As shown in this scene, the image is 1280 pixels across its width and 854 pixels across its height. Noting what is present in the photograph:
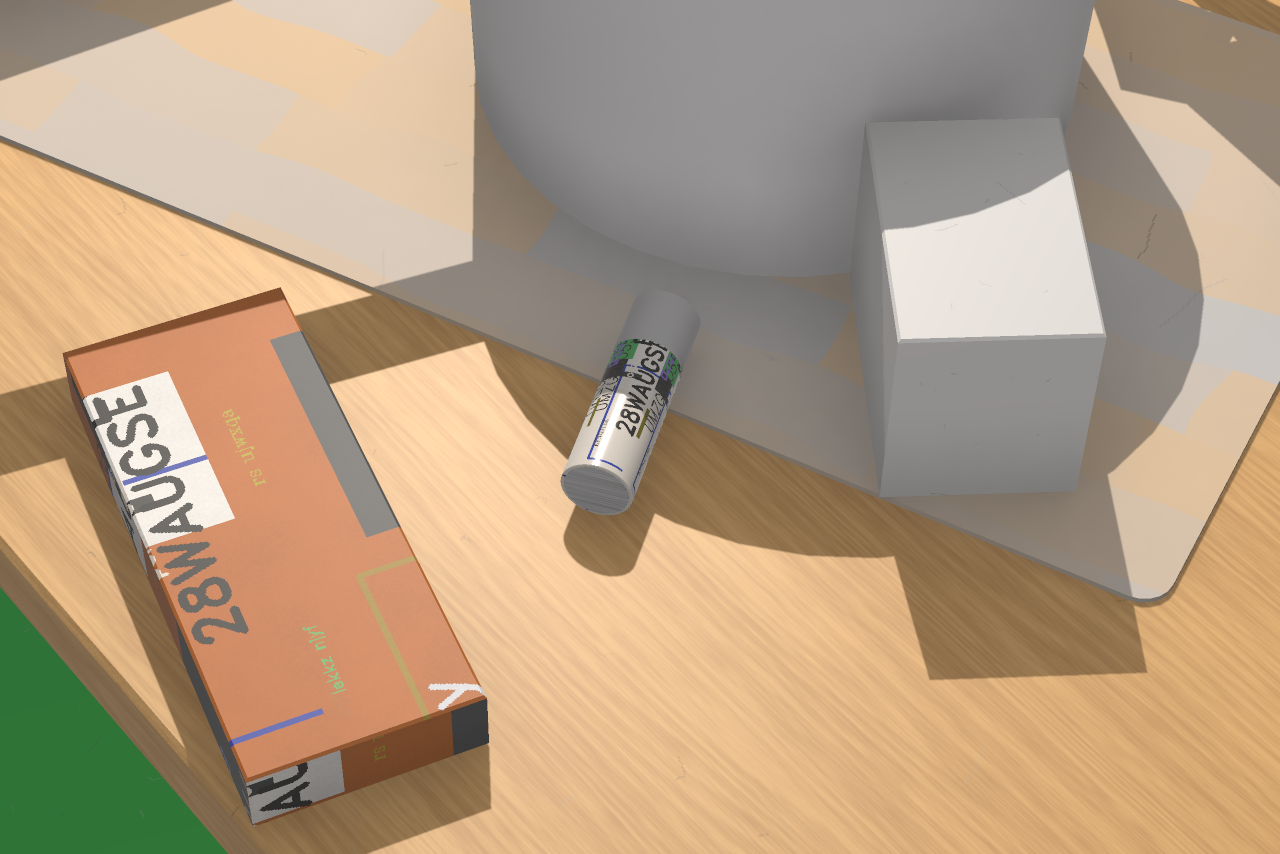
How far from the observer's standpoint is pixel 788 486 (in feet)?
2.708

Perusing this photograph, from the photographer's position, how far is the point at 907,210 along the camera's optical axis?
2.635 feet

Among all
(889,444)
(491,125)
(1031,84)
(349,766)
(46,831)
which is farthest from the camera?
(46,831)

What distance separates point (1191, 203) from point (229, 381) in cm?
30.3

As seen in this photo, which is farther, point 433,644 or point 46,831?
point 46,831

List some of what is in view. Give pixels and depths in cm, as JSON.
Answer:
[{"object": "box", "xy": [974, 307], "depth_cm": 77.9}]

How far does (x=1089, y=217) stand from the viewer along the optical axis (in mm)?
895

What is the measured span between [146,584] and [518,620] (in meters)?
0.103

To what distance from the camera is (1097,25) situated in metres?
0.954

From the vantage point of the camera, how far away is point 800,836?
2.456 ft

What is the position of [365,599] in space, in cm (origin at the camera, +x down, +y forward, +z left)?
(4.6, 77.0, 7.3)

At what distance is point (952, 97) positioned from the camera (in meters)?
0.834

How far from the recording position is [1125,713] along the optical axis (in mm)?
776

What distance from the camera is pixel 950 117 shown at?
841 millimetres

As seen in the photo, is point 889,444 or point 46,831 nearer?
point 889,444

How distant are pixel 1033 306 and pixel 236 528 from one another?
8.78 inches

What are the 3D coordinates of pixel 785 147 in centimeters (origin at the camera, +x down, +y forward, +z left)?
(-8.0, 83.5, -4.2)

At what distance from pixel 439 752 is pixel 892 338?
0.164 meters
